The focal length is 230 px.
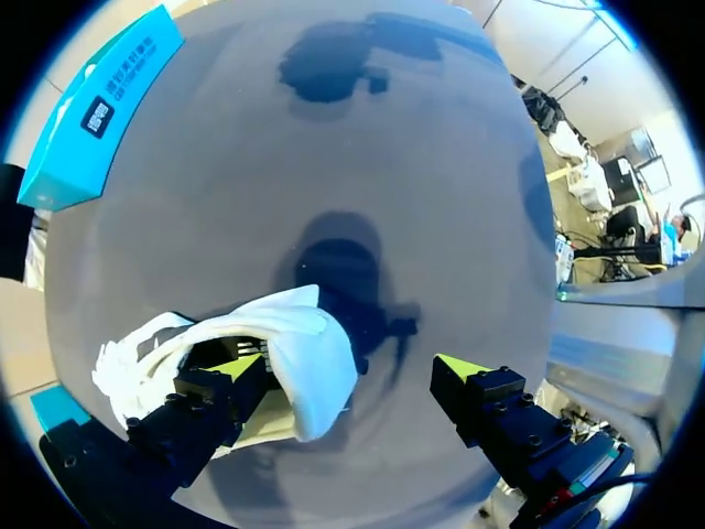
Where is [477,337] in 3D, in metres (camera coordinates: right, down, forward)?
(0.128, 0.069, 0.203)

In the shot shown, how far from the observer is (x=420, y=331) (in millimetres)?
199

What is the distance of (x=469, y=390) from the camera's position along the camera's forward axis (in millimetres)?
67

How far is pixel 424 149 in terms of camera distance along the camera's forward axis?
0.21 metres

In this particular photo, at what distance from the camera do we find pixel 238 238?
19.1cm

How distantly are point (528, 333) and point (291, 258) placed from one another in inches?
10.77

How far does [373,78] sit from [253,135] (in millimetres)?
158

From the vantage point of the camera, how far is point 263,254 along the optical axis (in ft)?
0.63

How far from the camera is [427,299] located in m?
0.20

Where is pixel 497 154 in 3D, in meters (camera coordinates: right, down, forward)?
(0.178, -0.140, 0.217)

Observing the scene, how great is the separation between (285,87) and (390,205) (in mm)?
189

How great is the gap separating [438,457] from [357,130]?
0.38m

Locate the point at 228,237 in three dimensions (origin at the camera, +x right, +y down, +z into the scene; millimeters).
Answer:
(-111, -29, 190)

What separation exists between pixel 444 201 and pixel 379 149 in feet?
0.27

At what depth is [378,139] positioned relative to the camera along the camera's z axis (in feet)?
0.67

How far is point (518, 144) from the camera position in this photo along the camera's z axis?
0.22m

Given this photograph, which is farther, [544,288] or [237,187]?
[544,288]

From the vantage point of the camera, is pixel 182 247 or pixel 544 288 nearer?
pixel 182 247

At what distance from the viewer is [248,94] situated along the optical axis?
0.20 meters

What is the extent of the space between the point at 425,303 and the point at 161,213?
0.942 feet

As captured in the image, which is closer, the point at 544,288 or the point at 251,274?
the point at 251,274
